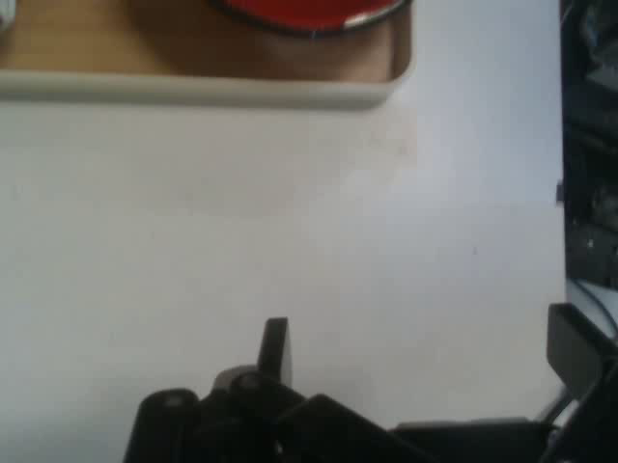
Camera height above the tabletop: 0.328 metres
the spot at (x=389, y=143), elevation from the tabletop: 0.000 metres
